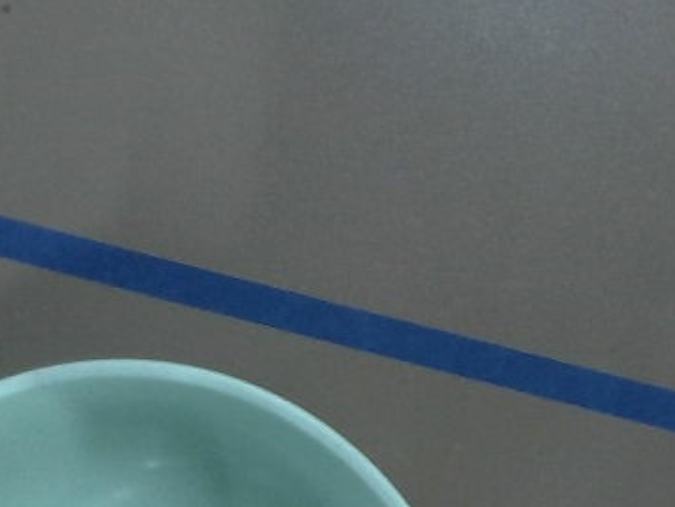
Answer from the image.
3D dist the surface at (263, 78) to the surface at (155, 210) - 43 millimeters.
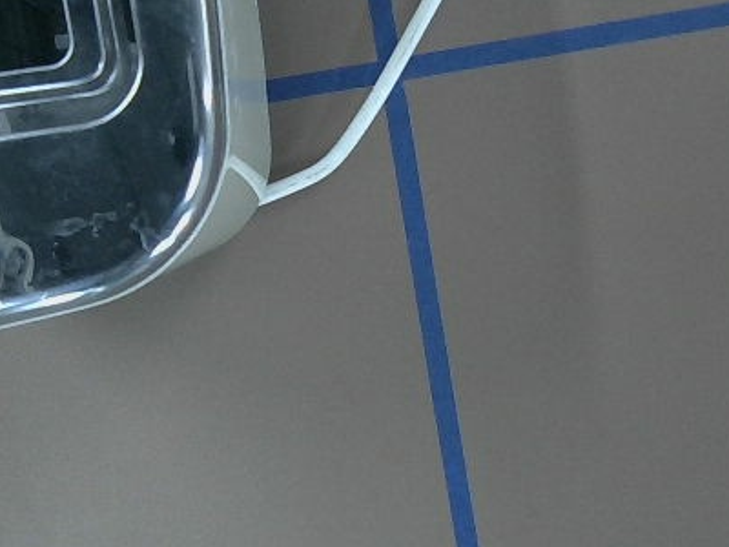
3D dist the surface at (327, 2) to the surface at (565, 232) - 146 millimeters.
